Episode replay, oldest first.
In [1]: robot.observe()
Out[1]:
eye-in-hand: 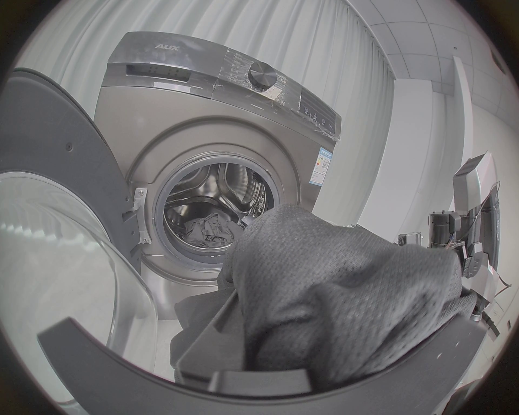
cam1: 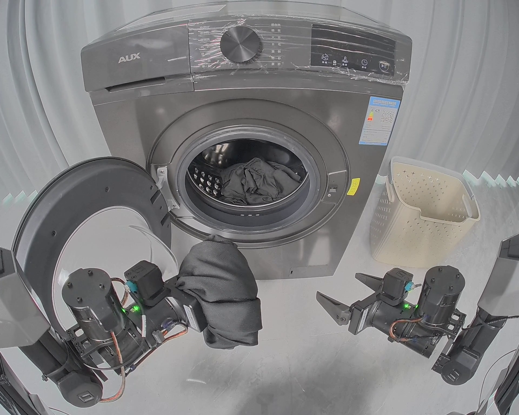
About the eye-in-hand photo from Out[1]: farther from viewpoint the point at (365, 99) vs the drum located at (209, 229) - the point at (365, 99)
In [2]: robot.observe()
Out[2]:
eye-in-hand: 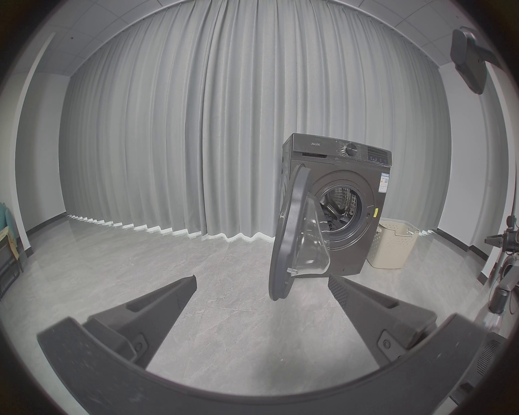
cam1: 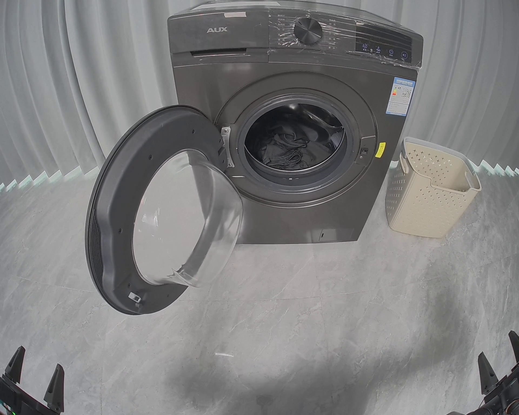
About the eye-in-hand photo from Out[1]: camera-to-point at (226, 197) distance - 24.2 in
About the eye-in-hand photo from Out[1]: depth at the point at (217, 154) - 10.3 in
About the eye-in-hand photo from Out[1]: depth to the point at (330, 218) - 63.7 in
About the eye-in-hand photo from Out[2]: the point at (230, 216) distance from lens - 49.6 in
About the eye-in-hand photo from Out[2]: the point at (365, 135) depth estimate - 39.5 in
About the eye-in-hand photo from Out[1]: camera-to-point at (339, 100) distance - 37.4 in
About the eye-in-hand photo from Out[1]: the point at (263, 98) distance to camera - 9.3 in
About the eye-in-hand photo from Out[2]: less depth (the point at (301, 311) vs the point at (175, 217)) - the point at (301, 311)
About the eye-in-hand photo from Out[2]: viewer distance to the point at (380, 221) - 37.6 in
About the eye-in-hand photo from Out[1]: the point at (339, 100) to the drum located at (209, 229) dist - 56.6 in
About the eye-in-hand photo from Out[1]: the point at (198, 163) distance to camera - 9.8 in
